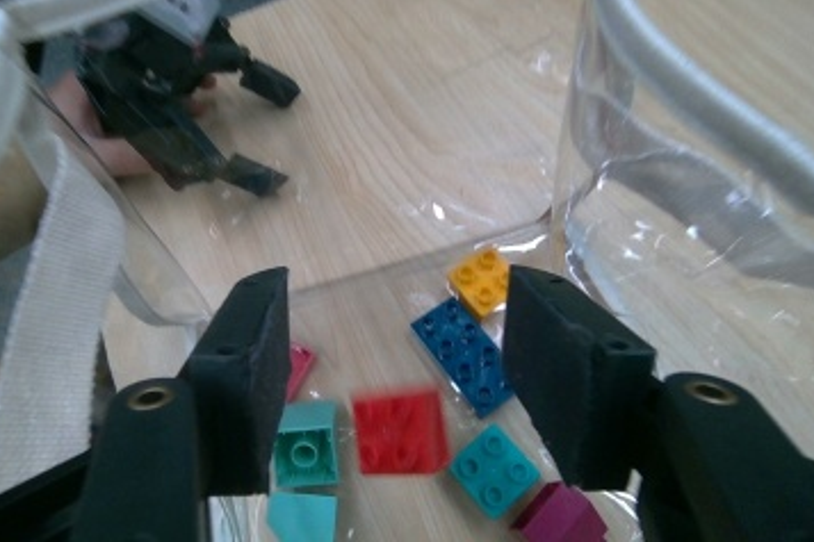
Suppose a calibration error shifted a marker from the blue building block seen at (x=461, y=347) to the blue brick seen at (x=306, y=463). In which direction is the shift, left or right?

left

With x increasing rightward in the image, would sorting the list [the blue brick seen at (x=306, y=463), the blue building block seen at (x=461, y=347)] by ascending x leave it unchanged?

yes

